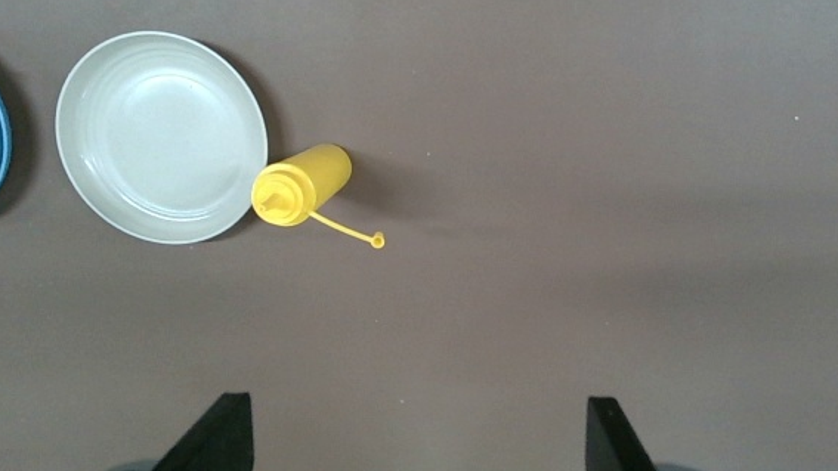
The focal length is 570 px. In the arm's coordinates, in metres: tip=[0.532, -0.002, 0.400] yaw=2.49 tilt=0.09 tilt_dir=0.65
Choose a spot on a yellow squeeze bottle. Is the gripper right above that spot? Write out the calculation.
Yellow squeeze bottle: pixel (291, 188)
Where the gripper would land: (456, 181)
Error right in the image ≈ -0.110 m
Error up in the image ≈ 0.023 m
Image right, in the arm's axes = (cos(yaw), sin(yaw)) = (cos(2.49), sin(2.49)) = (-0.795, 0.606)
Image up, in the arm's axes = (-sin(yaw), cos(yaw)) = (-0.606, -0.795)
Move = error right · image right + error up · image up = -0.110 · (-0.795, 0.606) + 0.023 · (-0.606, -0.795) = (0.074, -0.085) m
New position = tip + move = (0.532, -0.002) + (0.074, -0.085) = (0.606, -0.087) m
Distance to move = √(0.074² + (-0.085)²) = 0.113 m
Lined up (within 0.02 m)? 0.113 ≥ 0.02, so no
